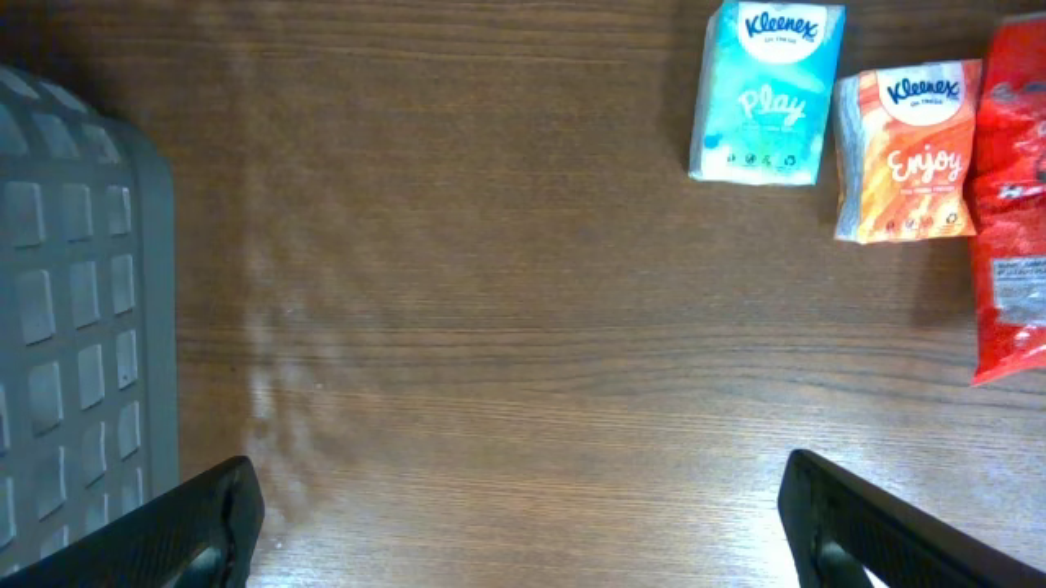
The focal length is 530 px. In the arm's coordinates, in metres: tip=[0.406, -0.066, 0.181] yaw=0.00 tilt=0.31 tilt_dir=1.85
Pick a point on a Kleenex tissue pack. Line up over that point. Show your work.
Kleenex tissue pack: pixel (772, 41)
Going straight down, the gripper lands at: (554, 301)
Gap right in the picture ~ 0.092 m
Gap up in the picture ~ 0.122 m
Picture right, in the arm's axes = (cos(yaw), sin(yaw)) = (cos(0.00), sin(0.00)) = (1.000, 0.000)
Picture up, in the arm's axes = (-sin(yaw), cos(yaw)) = (0.000, 1.000)
Move = gap right * picture right + gap up * picture up = 0.092 * (1.000, 0.000) + 0.122 * (0.000, 1.000) = (0.092, 0.122) m
Goal = tip + move = (0.406, -0.066) + (0.092, 0.122) = (0.498, 0.056) m
Length of the move = sqrt(0.092**2 + 0.122**2) = 0.153 m
Lined up already (within 0.02 m)? 0.153 >= 0.02, so no
